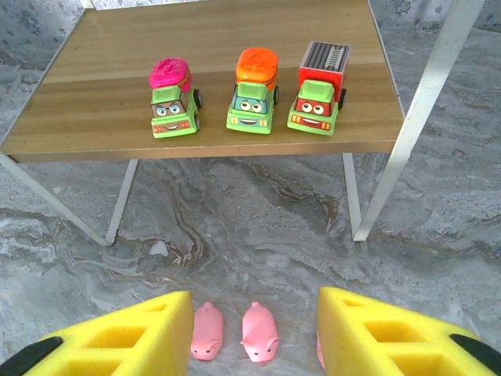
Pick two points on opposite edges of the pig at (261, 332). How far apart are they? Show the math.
Real size ≈ 3.0 cm
Edges: (243, 331), (277, 334)
Apparent size = sqrt((277 - 243)^2 + (334 - 331)^2) = 34 px
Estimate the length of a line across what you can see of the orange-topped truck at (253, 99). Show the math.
Real size ≈ 5.4 cm
Edges: (248, 131), (263, 48)
Apparent size = sqrt((263 - 248)^2 + (131 - 48)^2) = 84 px
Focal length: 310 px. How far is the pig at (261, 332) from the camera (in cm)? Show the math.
Depth = focal length * real size / apparent size = 310 * 3.0 / 34 = 27.4 cm
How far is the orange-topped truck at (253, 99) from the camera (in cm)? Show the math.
Depth = focal length * real size / apparent size = 310 * 5.4 / 84 = 19.9 cm
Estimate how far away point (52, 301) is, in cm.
32.5
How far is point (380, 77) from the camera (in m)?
0.22
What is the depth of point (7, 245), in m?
0.37
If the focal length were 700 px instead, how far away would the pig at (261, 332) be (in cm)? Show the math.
Depth = focal length * real size / apparent size = 700 * 3.0 / 34 = 61.8 cm
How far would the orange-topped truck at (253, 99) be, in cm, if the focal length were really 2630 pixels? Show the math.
Depth = focal length * real size / apparent size = 2630 * 5.4 / 84 = 169.1 cm
